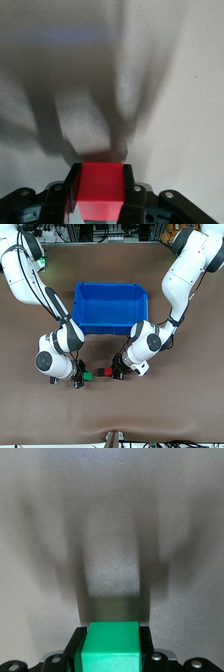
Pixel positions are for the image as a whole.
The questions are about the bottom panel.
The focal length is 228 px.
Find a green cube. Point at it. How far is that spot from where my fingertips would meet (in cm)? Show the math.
Where the fingertips would meet: at (112, 638), depth ≈ 16.4 cm
Green cube: at (112, 657), depth ≈ 12.4 cm
Forward = object depth - fingertip depth = 12.4 - 16.4 = -4.0 cm
Right of the fingertips ≈ 0.3 cm
Down from the fingertips ≈ -0.4 cm
Straight-line distance = √(forward² + right² + down²) = √((-4.0)² + 0.3² + (-0.4)²) = 4.0 cm
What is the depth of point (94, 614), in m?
0.168
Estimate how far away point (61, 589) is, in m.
0.161
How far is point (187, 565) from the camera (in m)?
0.153
